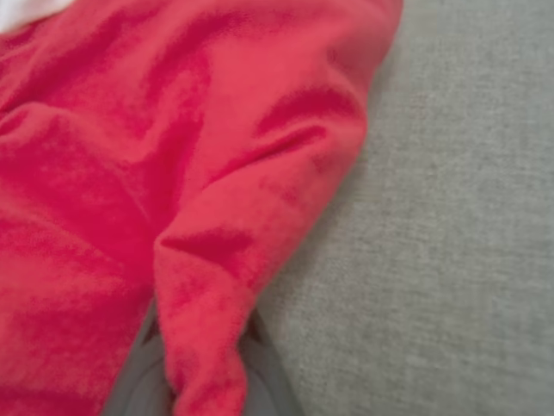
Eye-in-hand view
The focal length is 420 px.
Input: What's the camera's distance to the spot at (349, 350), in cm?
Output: approx. 8.8 cm
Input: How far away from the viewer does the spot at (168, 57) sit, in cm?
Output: approx. 12.4 cm
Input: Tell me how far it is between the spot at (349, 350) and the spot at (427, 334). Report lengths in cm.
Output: approx. 1.6 cm
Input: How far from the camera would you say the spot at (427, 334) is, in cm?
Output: approx. 8.7 cm
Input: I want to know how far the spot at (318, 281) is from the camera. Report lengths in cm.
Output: approx. 9.9 cm
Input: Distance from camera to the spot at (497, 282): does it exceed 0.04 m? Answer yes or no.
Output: yes
